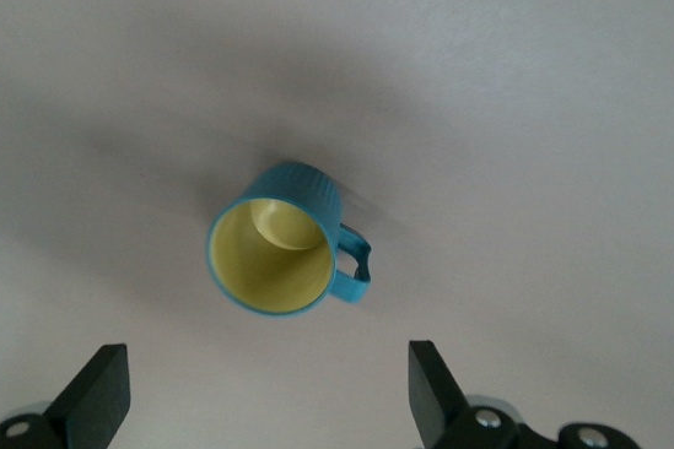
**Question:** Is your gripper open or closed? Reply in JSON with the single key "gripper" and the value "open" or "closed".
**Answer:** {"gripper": "open"}

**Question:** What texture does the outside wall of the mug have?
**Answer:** Ridged, with parallel grooves

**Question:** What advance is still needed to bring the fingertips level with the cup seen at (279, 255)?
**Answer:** 21 cm

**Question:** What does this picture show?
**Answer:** A blue mug with a yellow inside sits on a plain pale surface, with two dark gripper fingers visible at the bottom corners.

